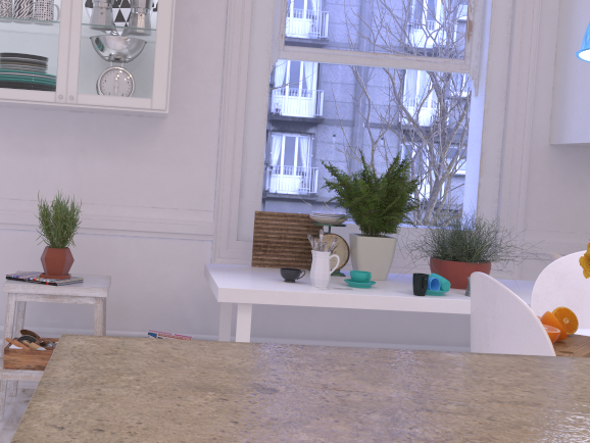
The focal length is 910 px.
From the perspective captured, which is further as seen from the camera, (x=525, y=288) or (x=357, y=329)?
(x=357, y=329)

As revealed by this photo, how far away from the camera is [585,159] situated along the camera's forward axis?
4.37m

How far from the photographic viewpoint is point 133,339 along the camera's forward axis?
97 cm

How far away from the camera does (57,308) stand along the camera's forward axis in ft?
13.1

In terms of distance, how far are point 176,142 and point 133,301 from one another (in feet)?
2.44

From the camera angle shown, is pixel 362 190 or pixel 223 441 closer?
pixel 223 441

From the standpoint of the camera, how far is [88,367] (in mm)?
826

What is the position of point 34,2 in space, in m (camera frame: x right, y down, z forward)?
(-1.04, -0.87, 3.52)

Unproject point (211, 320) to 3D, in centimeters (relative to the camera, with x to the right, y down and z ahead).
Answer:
(-38, 45, 413)

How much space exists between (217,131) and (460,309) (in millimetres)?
1438

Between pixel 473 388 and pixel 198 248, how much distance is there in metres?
3.28

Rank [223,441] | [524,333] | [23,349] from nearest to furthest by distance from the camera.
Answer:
1. [223,441]
2. [524,333]
3. [23,349]

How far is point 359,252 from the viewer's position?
3616 mm

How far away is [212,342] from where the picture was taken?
99cm

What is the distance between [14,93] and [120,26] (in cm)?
50

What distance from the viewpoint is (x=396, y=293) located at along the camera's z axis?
10.8ft

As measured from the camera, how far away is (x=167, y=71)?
3629 millimetres

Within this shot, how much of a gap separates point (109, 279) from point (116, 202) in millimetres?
432

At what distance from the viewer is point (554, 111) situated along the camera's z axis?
4.29 metres

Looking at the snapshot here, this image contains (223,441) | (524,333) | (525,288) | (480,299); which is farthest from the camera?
(525,288)

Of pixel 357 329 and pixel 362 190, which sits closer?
pixel 362 190

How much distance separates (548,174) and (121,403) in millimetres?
3880

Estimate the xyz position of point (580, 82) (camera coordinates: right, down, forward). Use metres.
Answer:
(1.25, -0.61, 4.06)
